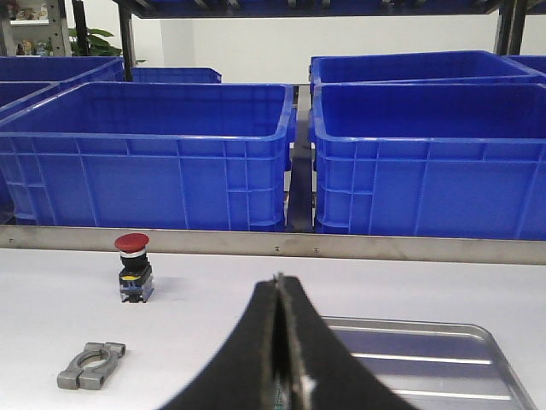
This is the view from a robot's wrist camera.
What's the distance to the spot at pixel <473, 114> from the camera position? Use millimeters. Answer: The depth is 806 millimeters.
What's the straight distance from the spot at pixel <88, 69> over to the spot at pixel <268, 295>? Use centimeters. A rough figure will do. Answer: About 120 centimeters, straight-line.
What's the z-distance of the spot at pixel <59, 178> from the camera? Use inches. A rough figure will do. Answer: The spot at pixel <59, 178> sits about 24 inches away.
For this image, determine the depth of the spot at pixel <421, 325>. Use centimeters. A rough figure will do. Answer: About 44 centimeters from the camera.
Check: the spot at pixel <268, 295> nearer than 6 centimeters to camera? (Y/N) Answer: N
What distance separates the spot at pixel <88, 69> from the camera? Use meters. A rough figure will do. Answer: Roughly 1.14 meters from the viewpoint.
